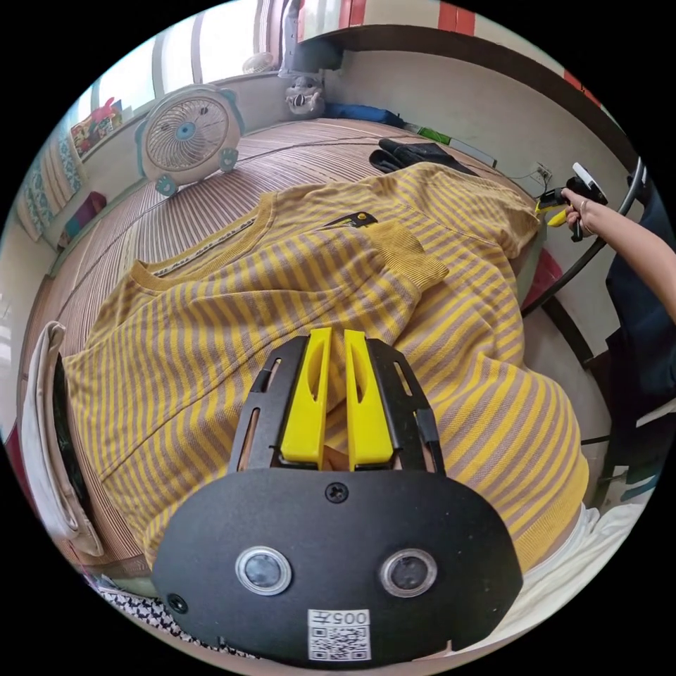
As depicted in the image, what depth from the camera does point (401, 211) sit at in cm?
27.1

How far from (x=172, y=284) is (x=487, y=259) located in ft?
1.446

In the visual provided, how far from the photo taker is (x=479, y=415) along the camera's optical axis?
13.2cm

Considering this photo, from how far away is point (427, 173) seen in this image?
0.940 feet

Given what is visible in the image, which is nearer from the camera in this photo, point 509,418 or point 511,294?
point 509,418

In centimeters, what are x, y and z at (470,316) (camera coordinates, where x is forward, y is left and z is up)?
(19.9, -14.9, 3.0)

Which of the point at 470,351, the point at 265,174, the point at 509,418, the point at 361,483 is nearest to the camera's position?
the point at 361,483

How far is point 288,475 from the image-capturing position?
0.050 m

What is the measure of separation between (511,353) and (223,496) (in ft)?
0.886

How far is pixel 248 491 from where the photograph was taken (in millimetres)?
44

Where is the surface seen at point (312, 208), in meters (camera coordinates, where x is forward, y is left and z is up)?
(0.275, 0.046, 0.216)

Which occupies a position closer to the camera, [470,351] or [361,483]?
[361,483]

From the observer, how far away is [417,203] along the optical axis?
0.888 ft

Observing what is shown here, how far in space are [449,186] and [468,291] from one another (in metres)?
0.242

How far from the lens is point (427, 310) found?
20.4cm

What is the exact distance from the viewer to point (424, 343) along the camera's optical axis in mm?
180

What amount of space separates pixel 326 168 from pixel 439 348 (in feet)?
1.527

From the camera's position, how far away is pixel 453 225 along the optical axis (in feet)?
0.807

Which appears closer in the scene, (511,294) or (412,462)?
(412,462)

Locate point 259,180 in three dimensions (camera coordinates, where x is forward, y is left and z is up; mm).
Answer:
(334, 182, 363)

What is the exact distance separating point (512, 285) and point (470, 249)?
86mm

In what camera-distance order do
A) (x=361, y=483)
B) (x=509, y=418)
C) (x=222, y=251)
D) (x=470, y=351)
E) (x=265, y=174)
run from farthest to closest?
(x=265, y=174), (x=222, y=251), (x=470, y=351), (x=509, y=418), (x=361, y=483)

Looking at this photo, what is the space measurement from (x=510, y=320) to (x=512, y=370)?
0.313 ft
